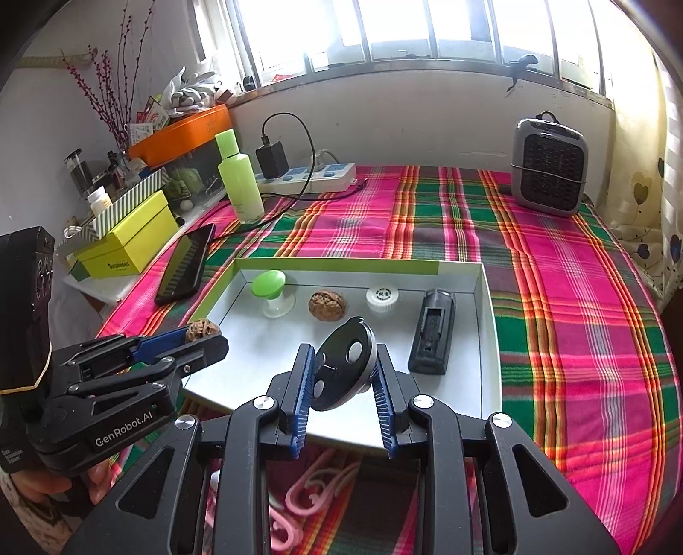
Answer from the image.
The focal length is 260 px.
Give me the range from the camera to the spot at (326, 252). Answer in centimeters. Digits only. 29.4
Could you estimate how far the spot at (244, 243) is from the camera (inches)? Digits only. 13.8
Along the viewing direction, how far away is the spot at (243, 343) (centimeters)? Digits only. 22.0
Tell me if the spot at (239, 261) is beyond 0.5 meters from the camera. no
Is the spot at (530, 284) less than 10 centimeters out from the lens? no
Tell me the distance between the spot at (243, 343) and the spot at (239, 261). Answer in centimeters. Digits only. 8.8
